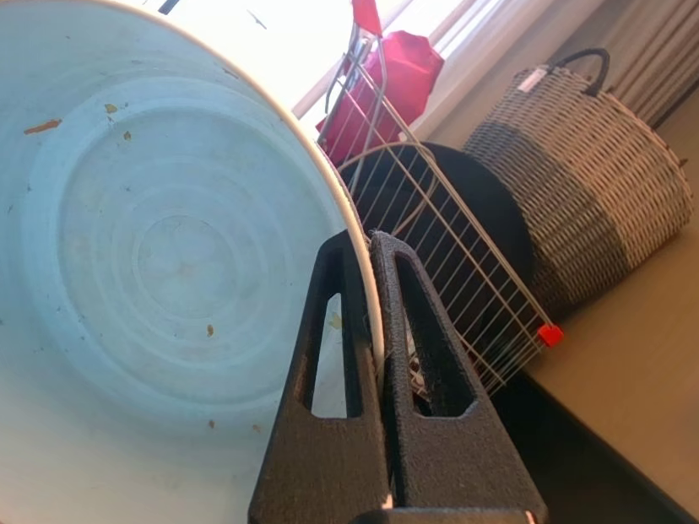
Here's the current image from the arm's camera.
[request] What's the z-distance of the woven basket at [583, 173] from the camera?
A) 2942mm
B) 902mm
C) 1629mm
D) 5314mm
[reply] B
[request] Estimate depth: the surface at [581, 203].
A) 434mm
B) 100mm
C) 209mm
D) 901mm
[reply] D
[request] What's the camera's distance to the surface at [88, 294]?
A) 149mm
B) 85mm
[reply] A
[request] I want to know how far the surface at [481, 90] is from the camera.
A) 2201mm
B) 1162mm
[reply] B
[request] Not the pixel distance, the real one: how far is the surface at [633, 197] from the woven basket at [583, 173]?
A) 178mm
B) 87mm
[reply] B
